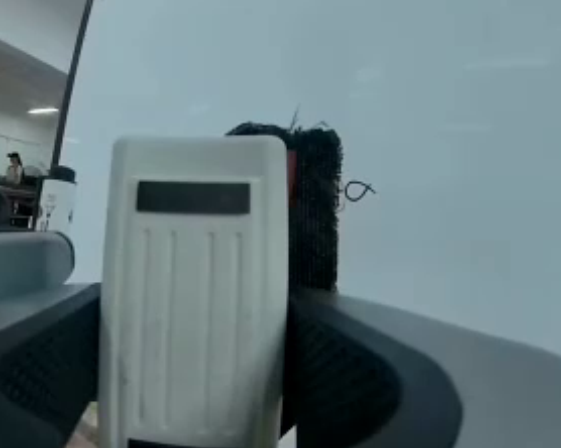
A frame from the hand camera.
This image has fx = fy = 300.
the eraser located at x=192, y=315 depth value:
3 inches
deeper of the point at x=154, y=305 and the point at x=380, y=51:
the point at x=380, y=51
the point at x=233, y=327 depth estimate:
3 inches
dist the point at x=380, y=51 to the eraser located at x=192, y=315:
13 inches
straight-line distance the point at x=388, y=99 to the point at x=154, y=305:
13 inches
